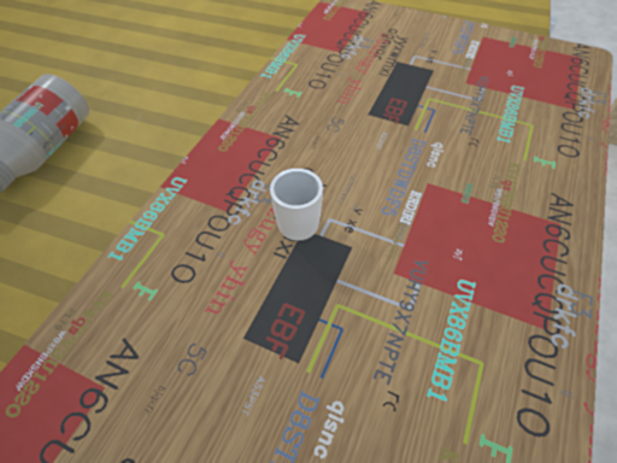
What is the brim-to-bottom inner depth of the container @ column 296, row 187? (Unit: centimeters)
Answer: 3.4 centimetres.
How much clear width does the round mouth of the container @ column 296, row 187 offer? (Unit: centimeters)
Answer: 2.8 centimetres.
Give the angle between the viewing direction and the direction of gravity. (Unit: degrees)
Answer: 35 deg.
